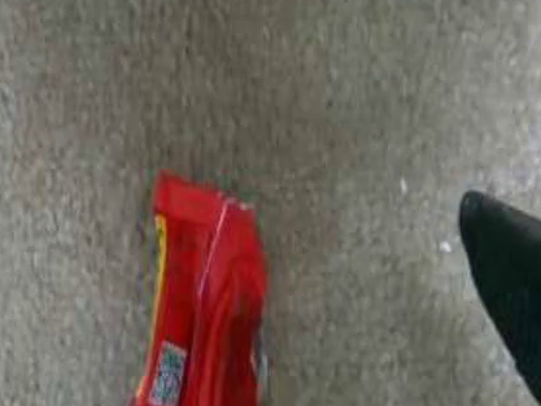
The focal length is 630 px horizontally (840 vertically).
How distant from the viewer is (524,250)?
0.112m

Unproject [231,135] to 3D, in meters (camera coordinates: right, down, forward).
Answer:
(-0.013, -0.015, 0.194)

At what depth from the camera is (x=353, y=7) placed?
0.201 metres

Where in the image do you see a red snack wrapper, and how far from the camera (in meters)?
(203, 389), 0.177 meters

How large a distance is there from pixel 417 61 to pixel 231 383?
0.297ft

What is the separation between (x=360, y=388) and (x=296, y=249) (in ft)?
0.117

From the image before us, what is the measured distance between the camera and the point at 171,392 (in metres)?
0.173

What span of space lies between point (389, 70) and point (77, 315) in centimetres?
10.9

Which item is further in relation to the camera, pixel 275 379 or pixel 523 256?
pixel 275 379

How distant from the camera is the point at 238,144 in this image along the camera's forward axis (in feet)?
0.636

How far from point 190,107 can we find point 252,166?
2.3 cm

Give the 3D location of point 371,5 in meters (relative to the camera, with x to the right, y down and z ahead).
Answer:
(0.029, -0.044, 0.201)

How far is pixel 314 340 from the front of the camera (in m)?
0.194

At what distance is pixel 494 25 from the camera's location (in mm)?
205

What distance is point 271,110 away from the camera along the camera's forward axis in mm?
196

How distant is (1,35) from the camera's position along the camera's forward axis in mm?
187

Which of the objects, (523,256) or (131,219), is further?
(131,219)
